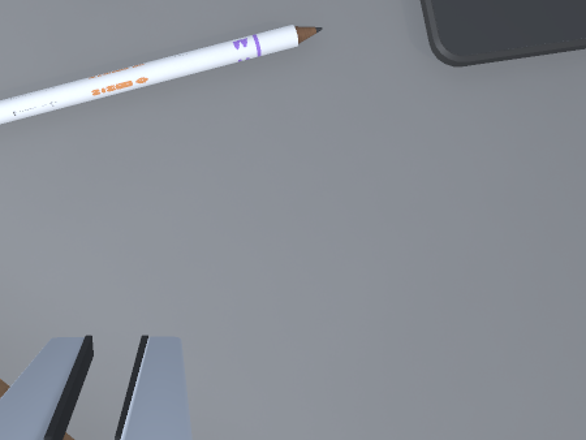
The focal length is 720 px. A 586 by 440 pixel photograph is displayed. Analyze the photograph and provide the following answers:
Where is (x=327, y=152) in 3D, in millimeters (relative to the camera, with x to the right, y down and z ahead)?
(12, -24, 253)

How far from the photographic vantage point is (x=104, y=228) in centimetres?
24.2

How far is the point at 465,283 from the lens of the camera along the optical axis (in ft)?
0.826

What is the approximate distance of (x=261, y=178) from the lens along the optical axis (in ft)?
0.818

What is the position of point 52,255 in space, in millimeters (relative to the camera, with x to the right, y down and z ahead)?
(-81, 12, 239)

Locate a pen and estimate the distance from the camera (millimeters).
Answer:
(104, 85), 240 millimeters

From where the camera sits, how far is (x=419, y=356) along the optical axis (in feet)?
0.810

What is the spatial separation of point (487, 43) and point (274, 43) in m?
0.075

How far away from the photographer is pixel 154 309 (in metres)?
0.240

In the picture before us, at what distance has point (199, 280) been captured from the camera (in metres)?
0.243

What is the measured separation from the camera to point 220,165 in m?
0.249

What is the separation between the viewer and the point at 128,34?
251 mm
